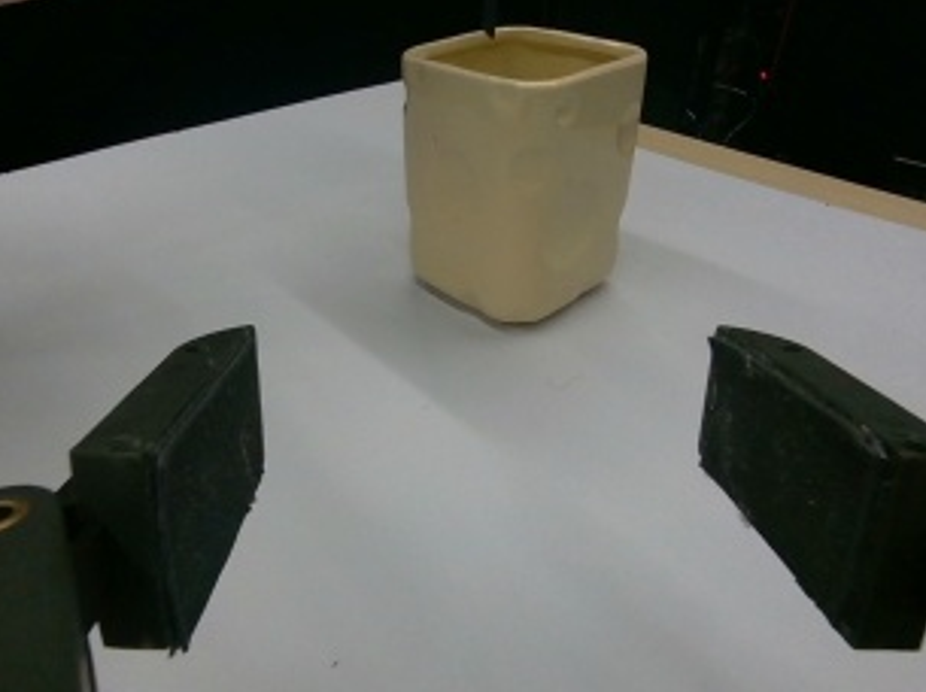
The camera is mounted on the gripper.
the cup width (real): 0.098 m
